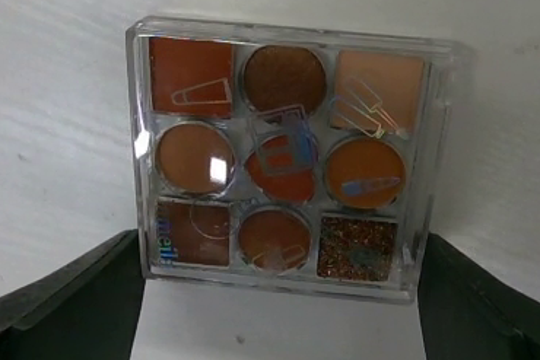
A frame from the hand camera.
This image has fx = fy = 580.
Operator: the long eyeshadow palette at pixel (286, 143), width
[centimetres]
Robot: 6.9
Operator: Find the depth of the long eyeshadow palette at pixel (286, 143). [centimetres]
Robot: 12.7
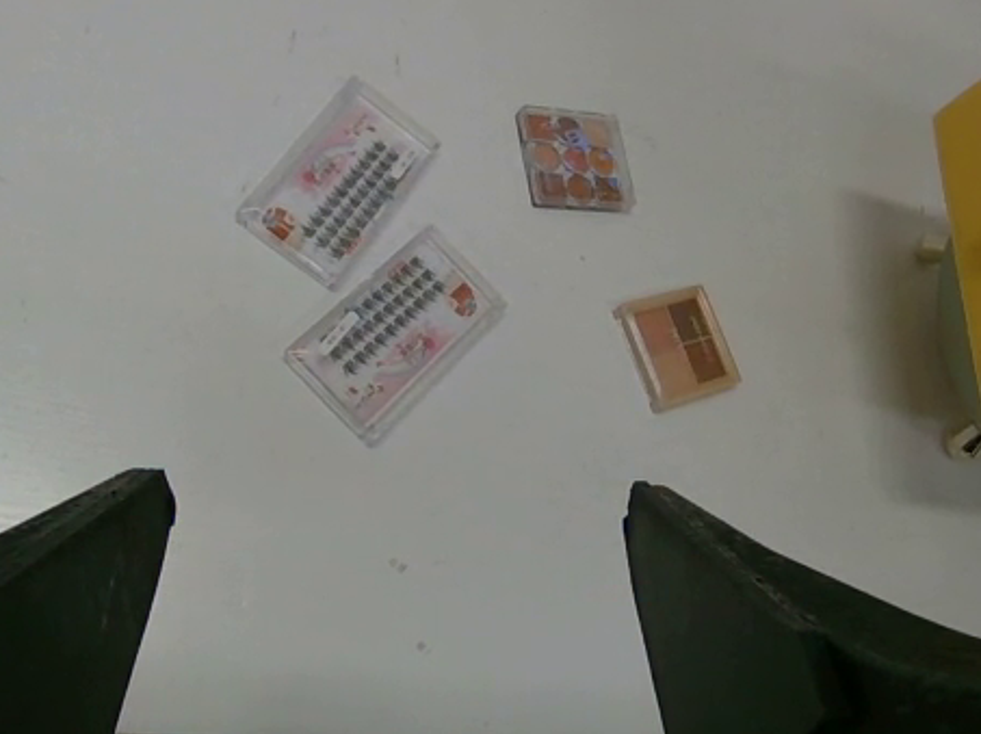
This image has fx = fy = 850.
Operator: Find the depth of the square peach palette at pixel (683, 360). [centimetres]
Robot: 52.2
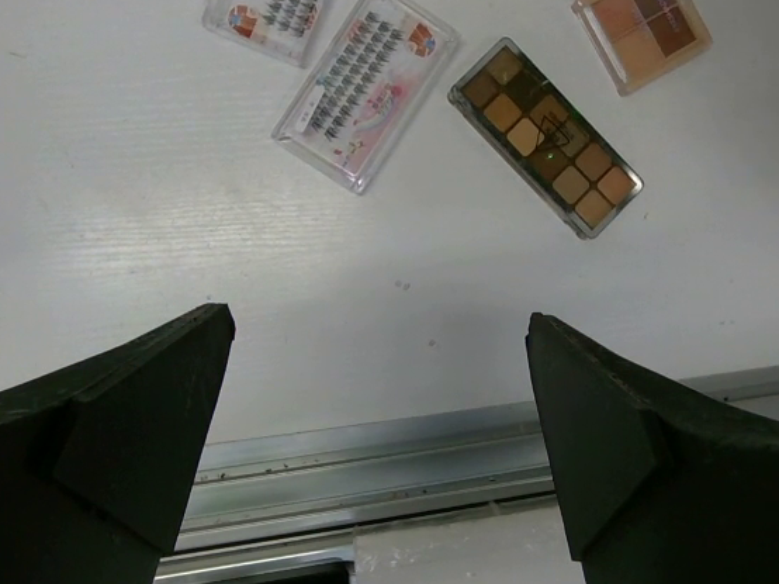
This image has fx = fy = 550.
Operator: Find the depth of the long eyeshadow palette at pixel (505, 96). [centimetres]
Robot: 34.5
